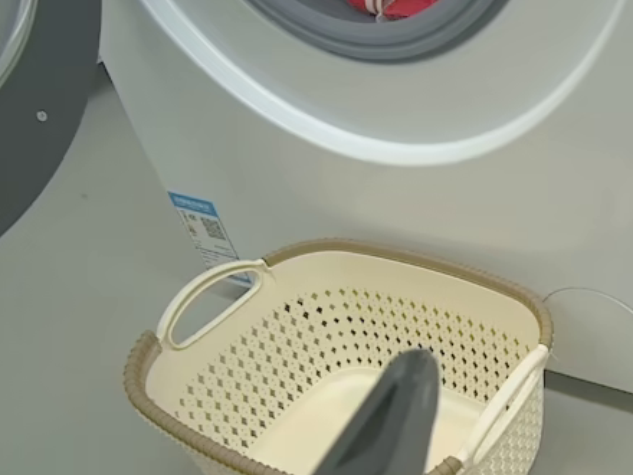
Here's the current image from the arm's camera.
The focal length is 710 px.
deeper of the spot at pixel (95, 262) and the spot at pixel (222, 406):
The spot at pixel (95, 262).
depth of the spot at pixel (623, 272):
515mm.
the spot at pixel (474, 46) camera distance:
515mm.
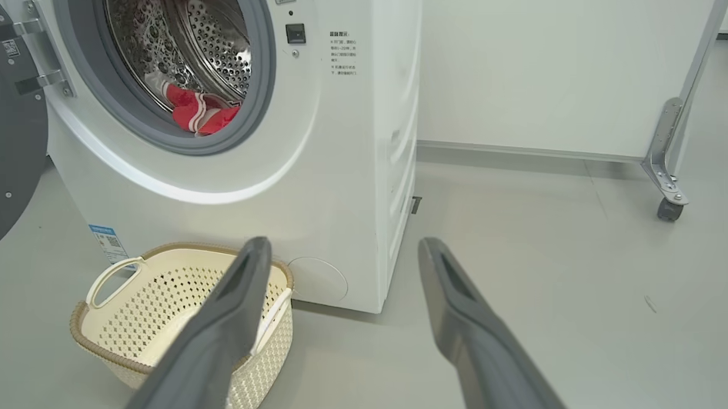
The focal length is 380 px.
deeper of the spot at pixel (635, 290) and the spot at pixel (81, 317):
The spot at pixel (635, 290).
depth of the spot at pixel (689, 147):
1268mm.
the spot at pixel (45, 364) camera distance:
588mm.
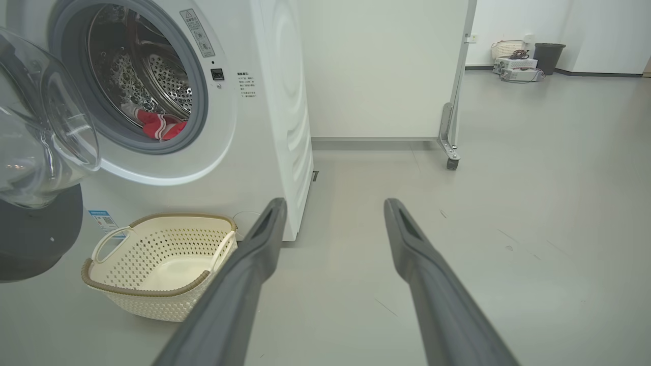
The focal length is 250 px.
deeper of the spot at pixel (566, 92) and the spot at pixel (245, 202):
The spot at pixel (566, 92).
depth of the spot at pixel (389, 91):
1039mm.
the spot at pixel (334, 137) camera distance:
1177mm.
